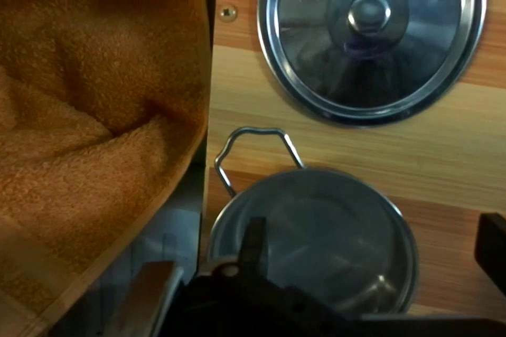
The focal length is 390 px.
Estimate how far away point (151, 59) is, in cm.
22.4
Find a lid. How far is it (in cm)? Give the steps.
Pixel: (368, 57)
Opposite edges: (268, 62), (467, 62)
Apparent size = 467 - 268 = 199 px
Physical size ≈ 8.9 cm
Distance = focal length · physical size / apparent size = 390 · 8.9 / 199 = 17.4 cm
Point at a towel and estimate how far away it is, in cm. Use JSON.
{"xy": [91, 66], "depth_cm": 23.2}
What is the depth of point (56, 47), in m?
0.24
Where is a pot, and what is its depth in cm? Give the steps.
Pixel: (340, 239)
Opposite edges: (224, 186), (417, 265)
Apparent size = √((417 - 224)² + (265 - 186)²) = 209 px
Physical size ≈ 10.6 cm
Distance = focal length · physical size / apparent size = 390 · 10.6 / 209 = 19.8 cm
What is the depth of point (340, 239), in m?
0.20
